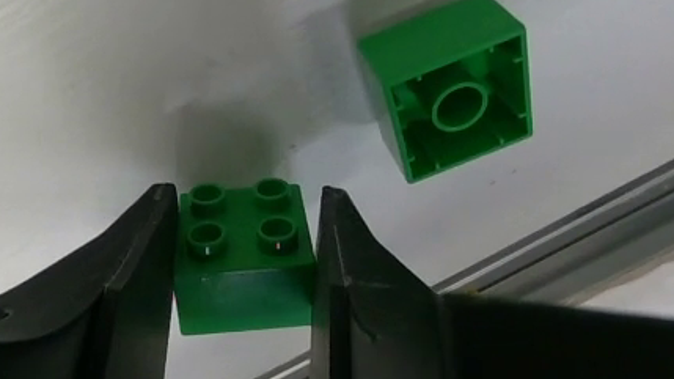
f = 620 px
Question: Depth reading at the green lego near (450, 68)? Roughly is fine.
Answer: 5 in

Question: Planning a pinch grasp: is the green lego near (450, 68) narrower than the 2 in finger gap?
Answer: Yep

